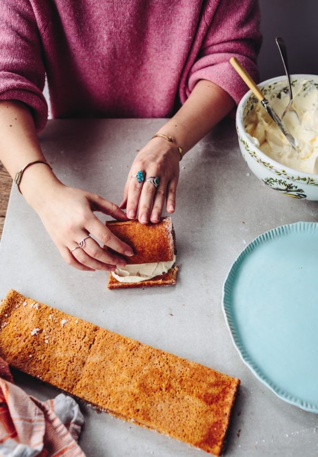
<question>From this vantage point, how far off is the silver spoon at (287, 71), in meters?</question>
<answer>I'd estimate 0.870 m.</answer>
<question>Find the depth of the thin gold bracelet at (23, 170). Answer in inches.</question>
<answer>Its depth is about 34.2 in.</answer>
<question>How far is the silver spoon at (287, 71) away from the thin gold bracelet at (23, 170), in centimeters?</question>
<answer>45.9 cm or so.</answer>
